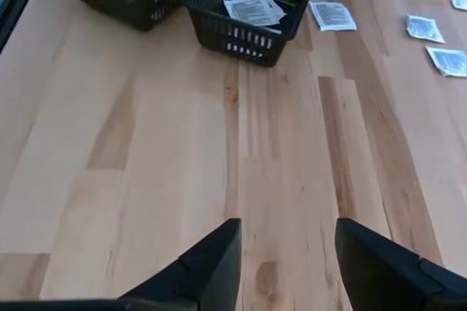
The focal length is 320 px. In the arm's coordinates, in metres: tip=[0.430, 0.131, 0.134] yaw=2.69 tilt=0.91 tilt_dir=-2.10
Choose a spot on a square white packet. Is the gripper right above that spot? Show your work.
Square white packet: pixel (423, 29)
Going straight down, the gripper lands at: (257, 302)
Gap right in the picture ≈ 0.223 m
Gap up in the picture ≈ 0.354 m
Picture right, in the arm's axes = (cos(yaw), sin(yaw)) = (cos(2.69), sin(2.69)) = (-0.900, 0.436)
Picture up, in the arm's axes = (-sin(yaw), cos(yaw)) = (-0.436, -0.900)
Move = gap right · picture right + gap up · picture up = 0.223 · (-0.900, 0.436) + 0.354 · (-0.436, -0.900) = (-0.355, -0.221) m
New position = tip + move = (0.430, 0.131) + (-0.355, -0.221) = (0.075, -0.090) m
Length of the move = √((-0.355)² + (-0.221)²) = 0.418 m
Lined up (within 0.02 m)? 0.418 ≥ 0.02, so no
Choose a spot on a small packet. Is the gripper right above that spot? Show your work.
Small packet: pixel (340, 20)
Going straight down, the gripper lands at: (257, 302)
Gap right in the picture ≈ 0.103 m
Gap up in the picture ≈ 0.343 m
Picture right, in the arm's axes = (cos(yaw), sin(yaw)) = (cos(2.69), sin(2.69)) = (-0.900, 0.436)
Picture up, in the arm's axes = (-sin(yaw), cos(yaw)) = (-0.436, -0.900)
Move = gap right · picture right + gap up · picture up = 0.103 · (-0.900, 0.436) + 0.343 · (-0.436, -0.900) = (-0.242, -0.264) m
New position = tip + move = (0.430, 0.131) + (-0.242, -0.264) = (0.188, -0.133) m
Length of the move = √((-0.242)² + (-0.264)²) = 0.358 m
Lined up (within 0.02 m)? 0.358 ≥ 0.02, so no
